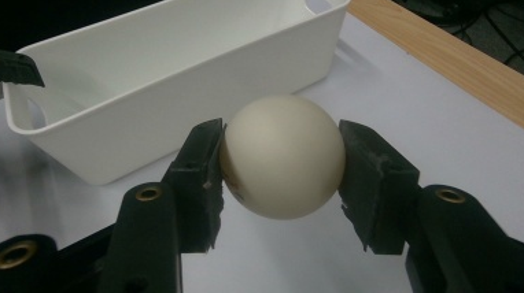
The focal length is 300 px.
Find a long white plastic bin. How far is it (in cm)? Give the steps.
Pixel: (161, 84)
Endpoints: (15, 132), (342, 20)
Size in pixels = sqrt((342 - 15)^2 + (132 - 20)^2) = 346 px
Actual size ≈ 25.9 cm
Depth = focal length * actual size / size in pixels = 300 * 25.9 / 346 = 22.5 cm
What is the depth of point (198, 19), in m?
0.29
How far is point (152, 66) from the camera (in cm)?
30.5
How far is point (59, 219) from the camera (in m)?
0.25
